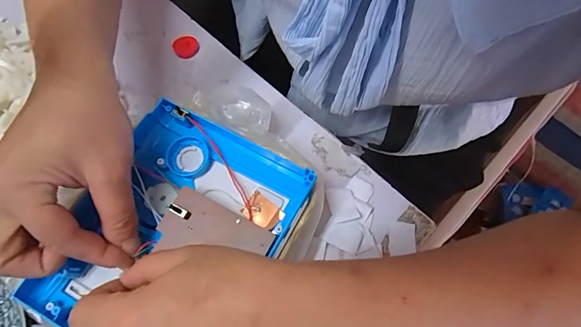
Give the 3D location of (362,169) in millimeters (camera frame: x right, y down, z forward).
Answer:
(61, 6, 309)

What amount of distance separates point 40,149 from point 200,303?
119 mm

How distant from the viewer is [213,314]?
0.17 metres

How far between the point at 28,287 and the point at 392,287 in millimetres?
229

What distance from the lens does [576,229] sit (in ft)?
0.66

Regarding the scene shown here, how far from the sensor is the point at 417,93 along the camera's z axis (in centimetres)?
25.7

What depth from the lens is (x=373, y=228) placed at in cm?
28.8

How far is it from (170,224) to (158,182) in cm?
3.5

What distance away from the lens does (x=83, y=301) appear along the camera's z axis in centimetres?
19.8

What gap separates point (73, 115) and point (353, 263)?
173 mm

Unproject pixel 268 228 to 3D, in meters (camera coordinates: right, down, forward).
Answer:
(-0.015, 0.045, 0.255)

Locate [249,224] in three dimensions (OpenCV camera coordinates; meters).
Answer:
(-0.028, 0.042, 0.255)

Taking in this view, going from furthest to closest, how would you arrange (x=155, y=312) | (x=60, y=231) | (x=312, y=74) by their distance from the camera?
(x=312, y=74) → (x=60, y=231) → (x=155, y=312)

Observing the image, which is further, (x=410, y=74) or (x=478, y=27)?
(x=410, y=74)

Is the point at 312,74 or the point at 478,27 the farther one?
the point at 312,74

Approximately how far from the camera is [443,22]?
0.658ft

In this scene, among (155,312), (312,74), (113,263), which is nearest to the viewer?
(155,312)

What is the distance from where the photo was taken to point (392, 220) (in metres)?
0.29

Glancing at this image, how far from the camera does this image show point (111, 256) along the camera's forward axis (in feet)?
0.76

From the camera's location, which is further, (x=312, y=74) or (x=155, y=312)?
(x=312, y=74)

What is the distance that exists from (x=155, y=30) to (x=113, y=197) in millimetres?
209

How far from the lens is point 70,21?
231mm

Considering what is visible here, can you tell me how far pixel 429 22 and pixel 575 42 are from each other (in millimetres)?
73
